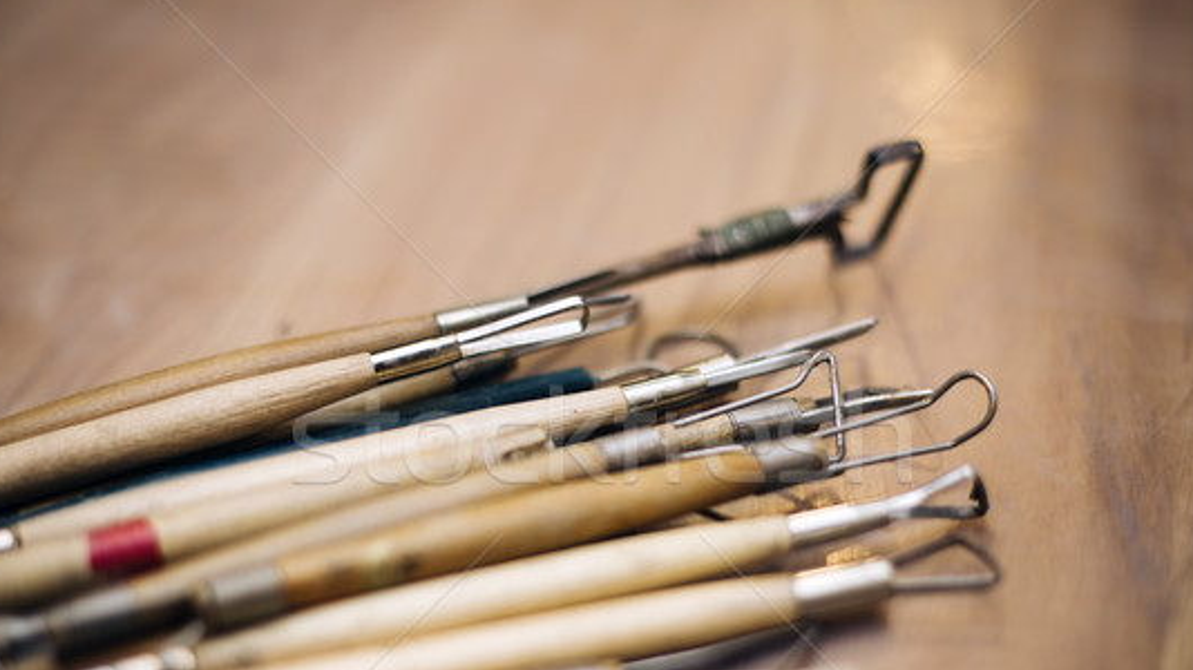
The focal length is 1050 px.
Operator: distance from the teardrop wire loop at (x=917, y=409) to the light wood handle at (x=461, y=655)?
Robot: 9.4 cm
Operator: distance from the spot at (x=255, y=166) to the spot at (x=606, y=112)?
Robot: 8.3 cm
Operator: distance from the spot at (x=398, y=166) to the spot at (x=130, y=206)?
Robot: 5.9 cm
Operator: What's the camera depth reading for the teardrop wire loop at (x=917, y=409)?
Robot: 19.0 cm
